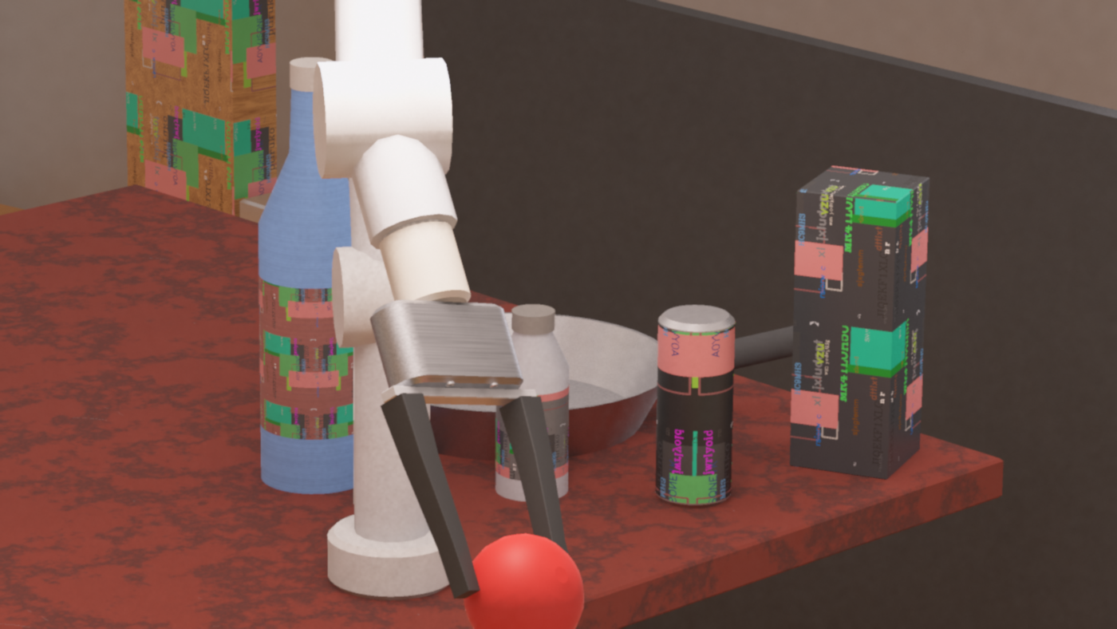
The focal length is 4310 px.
[request] In this image, is the box at <858, 321> over 5 feet away from the camera?
[reply] Yes.
[request] Give me the direct distance from the can at <695, 406> to the spot at <660, 465>.
[reply] 0.2 feet.
[request] Depth reading at the bottle at <303, 317>?
[reply] 9.8 feet.
[request] What is the distance between the camera and the can at <695, 406>?
[reply] 9.7 feet.
